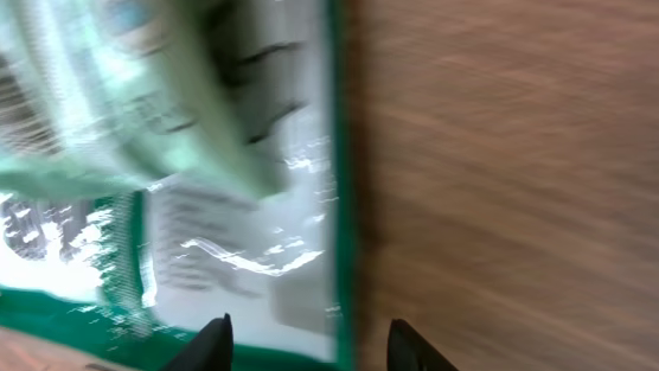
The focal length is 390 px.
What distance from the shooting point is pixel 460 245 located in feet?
0.309

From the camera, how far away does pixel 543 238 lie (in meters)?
0.088

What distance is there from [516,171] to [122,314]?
124mm

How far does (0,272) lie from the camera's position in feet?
0.427

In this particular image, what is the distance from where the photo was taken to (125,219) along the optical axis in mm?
111

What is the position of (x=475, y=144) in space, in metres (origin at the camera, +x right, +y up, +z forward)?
(0.033, 0.009, 0.088)

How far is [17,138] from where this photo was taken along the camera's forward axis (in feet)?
0.270

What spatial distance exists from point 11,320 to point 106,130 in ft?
0.352

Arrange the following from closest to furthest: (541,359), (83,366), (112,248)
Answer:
(541,359), (112,248), (83,366)

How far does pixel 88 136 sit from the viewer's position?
78 mm

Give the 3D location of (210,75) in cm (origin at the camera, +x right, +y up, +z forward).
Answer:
(-2.3, 2.1, 7.4)

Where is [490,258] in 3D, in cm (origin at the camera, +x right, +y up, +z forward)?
(3.8, -1.7, 9.3)

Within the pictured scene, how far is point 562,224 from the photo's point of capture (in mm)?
86

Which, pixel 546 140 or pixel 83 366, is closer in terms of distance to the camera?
pixel 546 140

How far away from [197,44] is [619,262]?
9.7 cm

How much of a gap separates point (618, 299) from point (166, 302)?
0.387 feet

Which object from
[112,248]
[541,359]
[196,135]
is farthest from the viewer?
[112,248]

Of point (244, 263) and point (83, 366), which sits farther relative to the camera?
point (83, 366)

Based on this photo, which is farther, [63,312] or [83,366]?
[83,366]

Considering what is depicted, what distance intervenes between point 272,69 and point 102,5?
3.1cm

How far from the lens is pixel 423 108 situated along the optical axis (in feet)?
0.295

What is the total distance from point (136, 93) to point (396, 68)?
0.183 ft

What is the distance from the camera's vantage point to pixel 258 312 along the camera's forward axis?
103 millimetres
